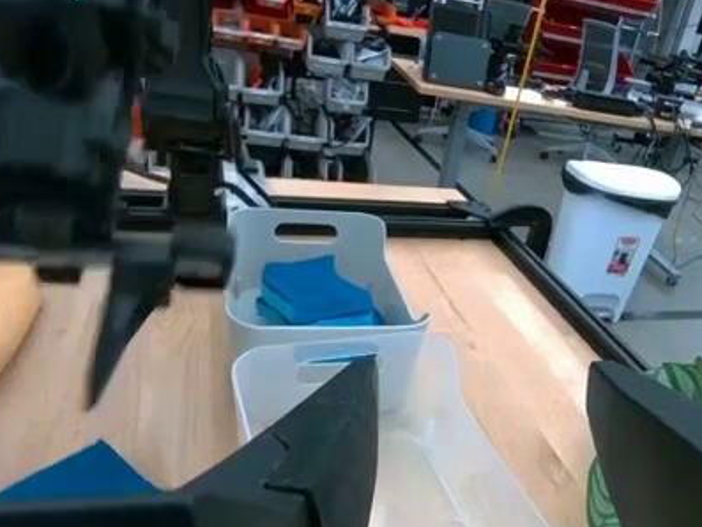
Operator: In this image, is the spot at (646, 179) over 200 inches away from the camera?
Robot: nope
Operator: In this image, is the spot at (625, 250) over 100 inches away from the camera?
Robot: nope
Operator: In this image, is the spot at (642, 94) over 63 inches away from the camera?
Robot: yep
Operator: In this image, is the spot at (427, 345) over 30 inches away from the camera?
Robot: nope
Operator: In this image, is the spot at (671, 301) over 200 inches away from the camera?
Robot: nope
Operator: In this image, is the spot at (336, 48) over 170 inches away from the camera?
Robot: nope
